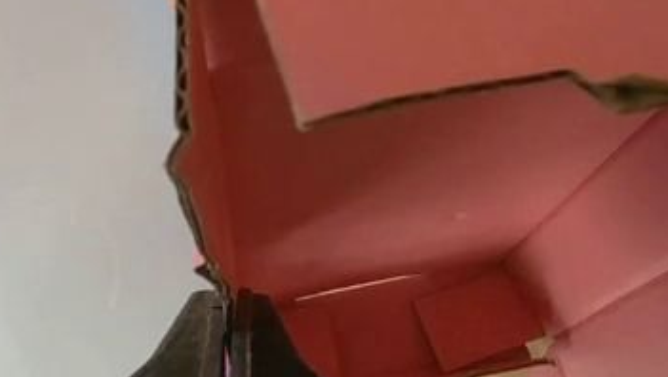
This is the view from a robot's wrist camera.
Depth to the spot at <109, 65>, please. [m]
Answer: about 0.593m
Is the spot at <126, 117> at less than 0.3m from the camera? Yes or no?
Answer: no
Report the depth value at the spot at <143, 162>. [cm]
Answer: about 62.6cm
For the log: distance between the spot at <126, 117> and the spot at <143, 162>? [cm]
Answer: about 3.9cm
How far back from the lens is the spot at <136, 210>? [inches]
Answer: about 25.1in
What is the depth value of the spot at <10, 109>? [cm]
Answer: about 57.7cm
